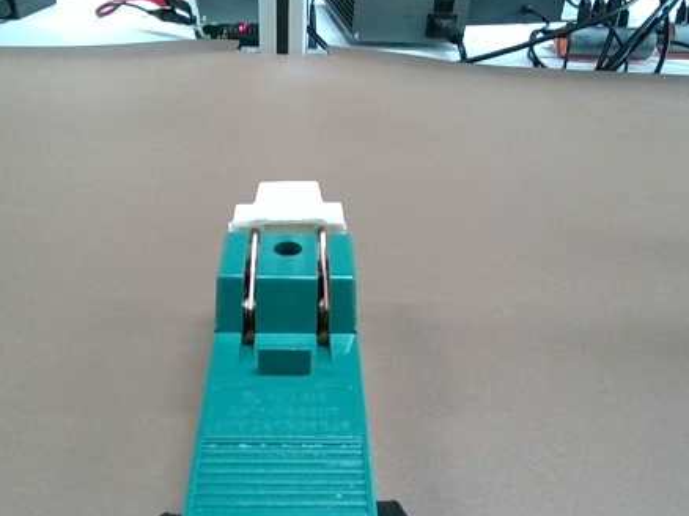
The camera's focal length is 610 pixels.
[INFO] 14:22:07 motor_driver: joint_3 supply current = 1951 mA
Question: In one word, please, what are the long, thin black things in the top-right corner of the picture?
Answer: Cables

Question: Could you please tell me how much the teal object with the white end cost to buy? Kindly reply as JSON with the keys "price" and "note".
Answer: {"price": null, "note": "The price can't be told from the photo."}

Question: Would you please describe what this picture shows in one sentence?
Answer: A teal plastic device with a white end and two coppery metal strips sits in front of a plain brown surface, with electronic equipment and wiring in the background.

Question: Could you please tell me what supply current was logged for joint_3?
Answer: It was 1951 mA.

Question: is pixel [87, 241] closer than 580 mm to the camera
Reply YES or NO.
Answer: YES

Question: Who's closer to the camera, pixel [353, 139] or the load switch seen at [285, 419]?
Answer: The load switch seen at [285, 419] is the nearer one.

